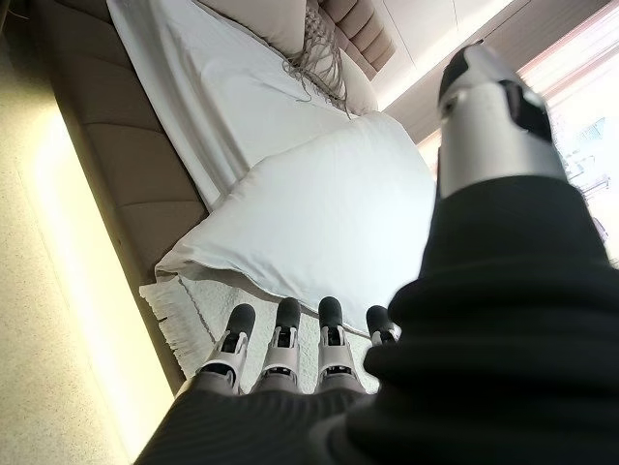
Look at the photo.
Work out how far the spot at (415, 38) is from the spot at (567, 24). In metres, please. A rough figure will do.
1.1 m
Work out how far the spot at (110, 233) is from the spot at (328, 98). In metres, please. A rough figure will do.
1.2 m
Work out how far the spot at (205, 206) is from the spot at (101, 330). In metres, please. A rough figure will do.
0.3 m
The spot at (101, 330) and the spot at (328, 98): which of them is farther from the lens?
the spot at (328, 98)
Is the spot at (205, 206) more remote from the camera than the spot at (567, 24)?
no
From this vantage point, how far off is the spot at (110, 233) (metres)? A rough figure will do.
0.5 m
Does the spot at (415, 38) lie farther from the camera than the spot at (314, 81)?
yes
